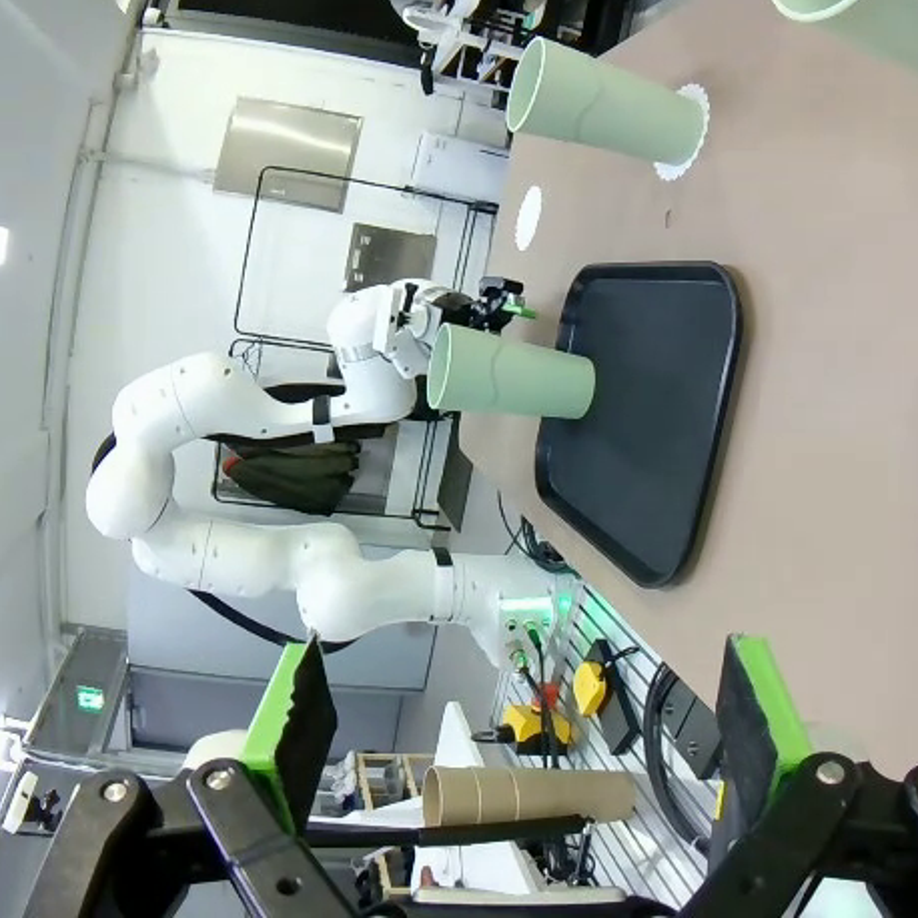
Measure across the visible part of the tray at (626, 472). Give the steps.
Physical size ≈ 26.6 cm
Edge pixels: (607, 556), (664, 263)
Size in pixels = √((664 − 607)² + (556 − 263)²) = 298 px
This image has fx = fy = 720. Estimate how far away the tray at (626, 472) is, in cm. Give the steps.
Distance from the camera = focal length × physical size / size in pixels = 720 × 26.6 / 298 = 64.3 cm
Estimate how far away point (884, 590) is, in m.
0.354
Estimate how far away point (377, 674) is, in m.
4.530
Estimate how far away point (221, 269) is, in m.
3.927
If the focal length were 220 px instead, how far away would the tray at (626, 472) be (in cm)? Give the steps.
Distance from the camera = focal length × physical size / size in pixels = 220 × 26.6 / 298 = 19.6 cm
